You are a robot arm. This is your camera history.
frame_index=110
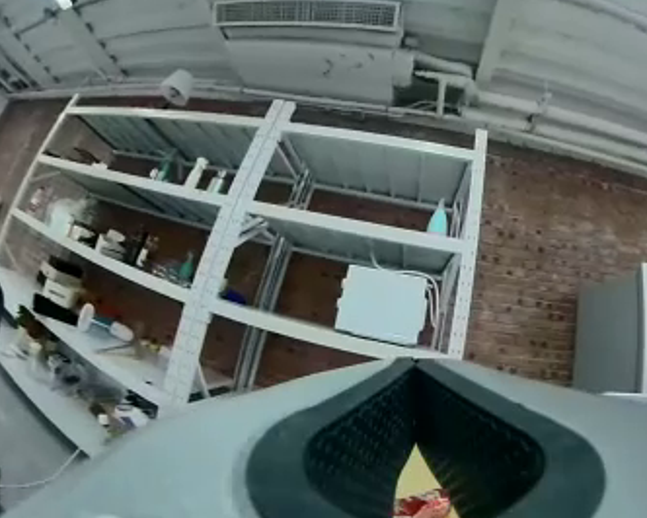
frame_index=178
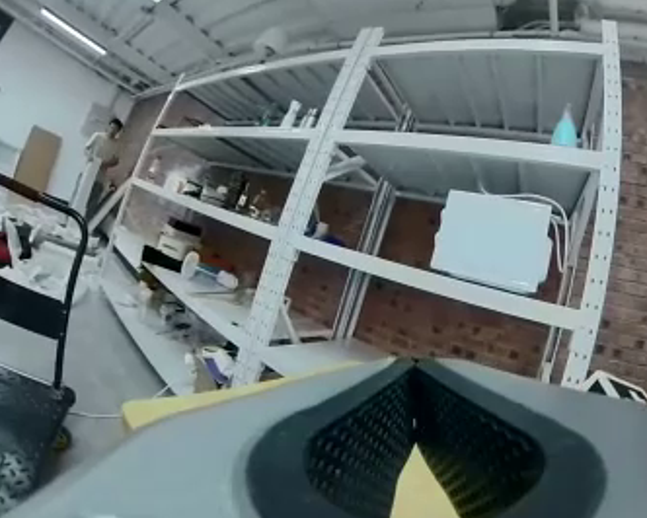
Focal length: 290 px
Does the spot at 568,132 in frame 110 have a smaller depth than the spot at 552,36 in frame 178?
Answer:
no
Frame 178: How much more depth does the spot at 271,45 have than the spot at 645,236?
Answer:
2.7 feet
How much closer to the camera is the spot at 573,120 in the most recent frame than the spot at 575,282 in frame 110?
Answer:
1.7 feet
